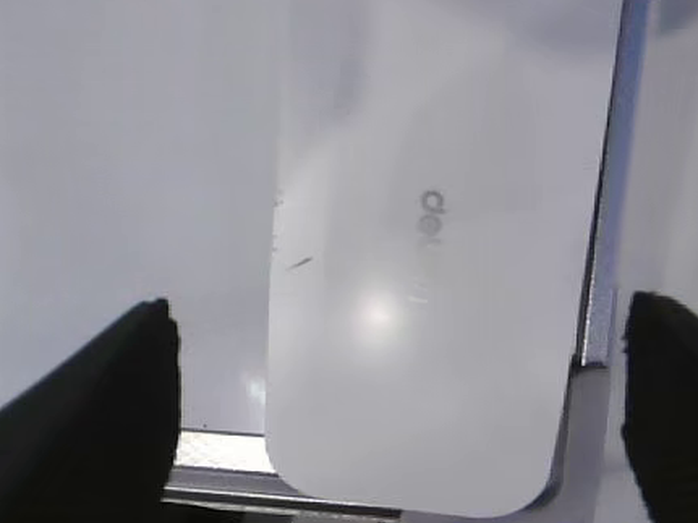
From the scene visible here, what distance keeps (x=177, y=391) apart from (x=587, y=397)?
0.106 m

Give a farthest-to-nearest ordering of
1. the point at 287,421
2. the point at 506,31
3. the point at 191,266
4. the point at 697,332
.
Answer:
the point at 191,266 → the point at 287,421 → the point at 506,31 → the point at 697,332

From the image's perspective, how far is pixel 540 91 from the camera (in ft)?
0.470

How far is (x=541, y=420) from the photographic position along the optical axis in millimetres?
167

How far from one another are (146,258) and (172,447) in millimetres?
87

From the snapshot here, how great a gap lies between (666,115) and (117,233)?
135mm

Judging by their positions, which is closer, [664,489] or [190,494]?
[664,489]

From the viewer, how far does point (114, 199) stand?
198 millimetres

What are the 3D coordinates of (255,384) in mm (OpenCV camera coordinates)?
(-23, 30, 206)

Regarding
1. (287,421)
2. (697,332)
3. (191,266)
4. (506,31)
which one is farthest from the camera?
(191,266)

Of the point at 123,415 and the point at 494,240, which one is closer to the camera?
the point at 123,415

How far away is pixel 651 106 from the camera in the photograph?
0.591 ft

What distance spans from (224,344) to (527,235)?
88 millimetres

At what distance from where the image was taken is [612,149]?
0.591 ft

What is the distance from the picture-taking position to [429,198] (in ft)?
0.491

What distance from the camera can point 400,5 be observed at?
0.473ft

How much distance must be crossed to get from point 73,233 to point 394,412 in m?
0.092

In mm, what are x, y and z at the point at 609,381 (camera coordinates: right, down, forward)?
(61, 28, 187)

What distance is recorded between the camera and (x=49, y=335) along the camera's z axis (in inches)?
8.30

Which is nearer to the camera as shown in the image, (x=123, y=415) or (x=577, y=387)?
(x=123, y=415)

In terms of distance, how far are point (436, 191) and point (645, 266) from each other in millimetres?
74

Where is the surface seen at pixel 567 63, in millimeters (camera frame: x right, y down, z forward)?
(40, -36, 142)

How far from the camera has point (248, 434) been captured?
0.208 metres
